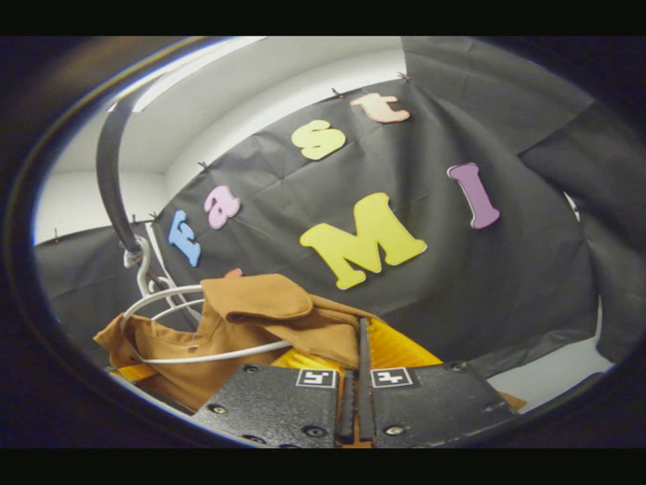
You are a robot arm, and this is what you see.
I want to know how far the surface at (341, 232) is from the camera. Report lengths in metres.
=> Roughly 0.723 metres.
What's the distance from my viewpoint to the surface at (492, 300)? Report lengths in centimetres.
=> It's roughly 55.7 centimetres from the lens.
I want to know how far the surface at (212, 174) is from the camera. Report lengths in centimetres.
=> About 83.8 centimetres.
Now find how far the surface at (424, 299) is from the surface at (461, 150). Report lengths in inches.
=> Roughly 25.4 inches in a straight line.
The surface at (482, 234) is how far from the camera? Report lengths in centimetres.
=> Somewhere near 53.9 centimetres.
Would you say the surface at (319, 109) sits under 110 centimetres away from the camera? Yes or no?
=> Yes.
